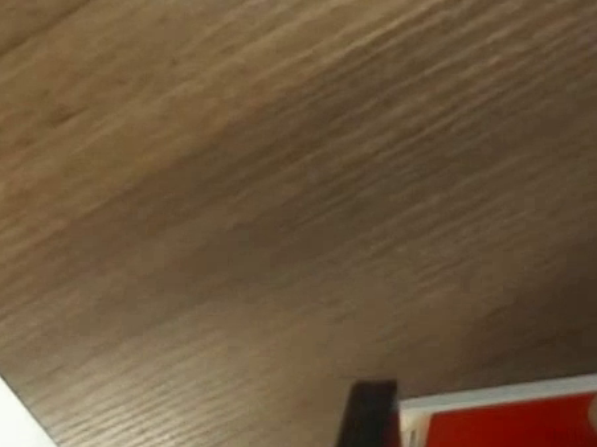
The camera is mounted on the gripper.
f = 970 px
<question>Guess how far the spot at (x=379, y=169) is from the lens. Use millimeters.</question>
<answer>Roughly 266 mm from the viewpoint.</answer>
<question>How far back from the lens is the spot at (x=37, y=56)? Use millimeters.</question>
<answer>281 mm.</answer>
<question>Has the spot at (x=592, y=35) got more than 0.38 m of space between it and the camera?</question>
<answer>no</answer>
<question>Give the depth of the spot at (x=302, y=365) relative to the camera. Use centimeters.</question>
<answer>The spot at (x=302, y=365) sits about 29.1 cm away.</answer>
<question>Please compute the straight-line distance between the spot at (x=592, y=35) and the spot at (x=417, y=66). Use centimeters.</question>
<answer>Somewhere around 4.6 cm.</answer>
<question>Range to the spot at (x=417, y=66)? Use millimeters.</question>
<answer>Roughly 255 mm from the viewpoint.</answer>
